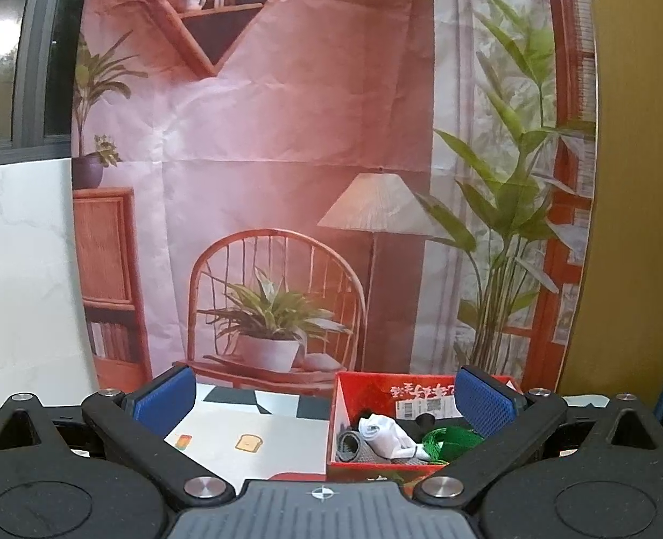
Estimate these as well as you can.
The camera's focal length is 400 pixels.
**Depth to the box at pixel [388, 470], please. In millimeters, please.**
431mm

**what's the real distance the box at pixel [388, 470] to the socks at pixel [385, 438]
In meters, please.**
0.060m

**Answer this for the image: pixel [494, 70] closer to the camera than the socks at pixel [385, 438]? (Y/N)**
N

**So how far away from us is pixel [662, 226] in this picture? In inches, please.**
26.1in

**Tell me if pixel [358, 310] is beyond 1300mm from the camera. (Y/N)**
N

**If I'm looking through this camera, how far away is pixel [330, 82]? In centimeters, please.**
76.9cm

